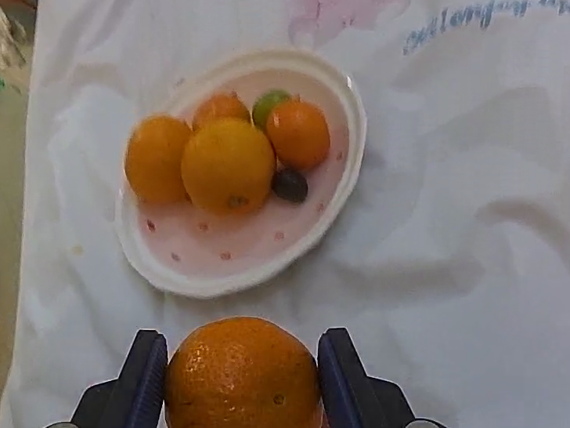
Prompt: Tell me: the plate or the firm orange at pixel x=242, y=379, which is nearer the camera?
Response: The firm orange.

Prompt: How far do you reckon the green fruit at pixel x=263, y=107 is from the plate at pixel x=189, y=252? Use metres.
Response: Roughly 0.114 meters.

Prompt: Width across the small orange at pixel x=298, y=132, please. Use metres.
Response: Roughly 0.037 meters.

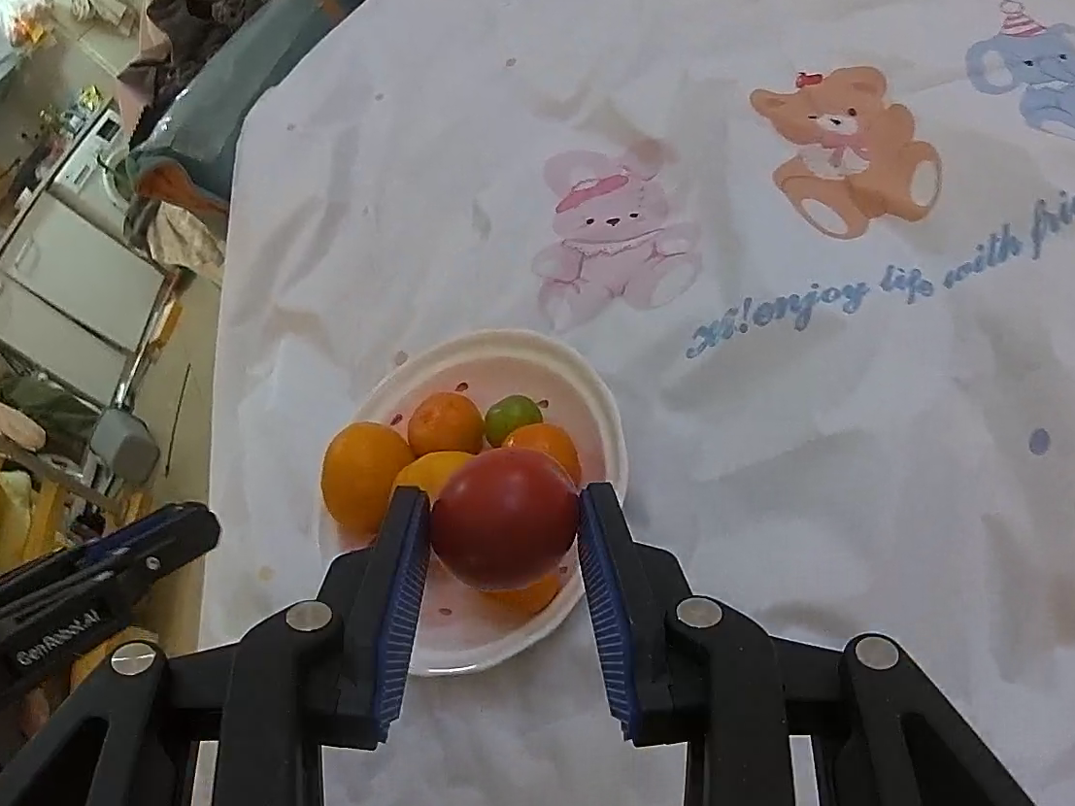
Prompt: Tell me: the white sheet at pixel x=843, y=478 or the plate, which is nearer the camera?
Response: The white sheet.

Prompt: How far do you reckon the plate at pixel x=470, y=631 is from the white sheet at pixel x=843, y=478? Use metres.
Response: Roughly 0.190 meters.

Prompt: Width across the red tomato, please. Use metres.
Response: Roughly 0.032 meters.

